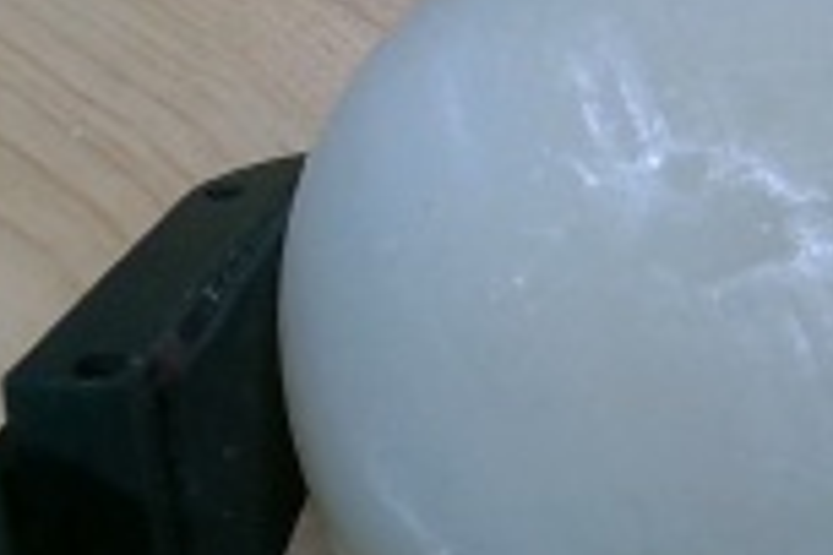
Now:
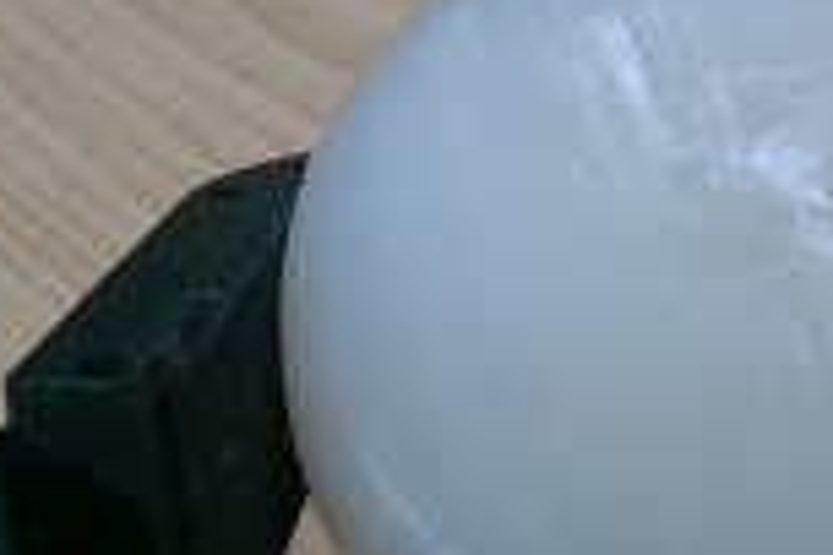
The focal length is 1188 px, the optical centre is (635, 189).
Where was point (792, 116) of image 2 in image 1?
moved
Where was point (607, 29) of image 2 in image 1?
moved
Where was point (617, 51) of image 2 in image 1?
moved
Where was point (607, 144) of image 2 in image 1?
moved
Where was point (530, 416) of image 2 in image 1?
moved
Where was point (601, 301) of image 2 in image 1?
moved
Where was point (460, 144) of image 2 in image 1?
moved
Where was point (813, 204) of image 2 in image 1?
moved
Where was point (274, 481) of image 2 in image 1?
on the gripper
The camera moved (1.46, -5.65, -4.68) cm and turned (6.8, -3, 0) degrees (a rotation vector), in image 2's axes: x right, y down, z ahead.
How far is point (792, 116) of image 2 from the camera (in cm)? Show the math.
Match in image 1: it moved, so can't triangulate
Estimated depth ≈ 7.5 cm
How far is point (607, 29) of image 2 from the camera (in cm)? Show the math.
Match in image 1: it moved, so can't triangulate
Estimated depth ≈ 7.9 cm
